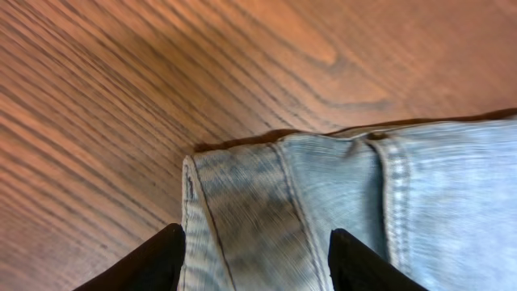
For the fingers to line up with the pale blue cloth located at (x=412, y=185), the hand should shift 9 cm to the right.
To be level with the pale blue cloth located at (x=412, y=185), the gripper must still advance 6 cm.
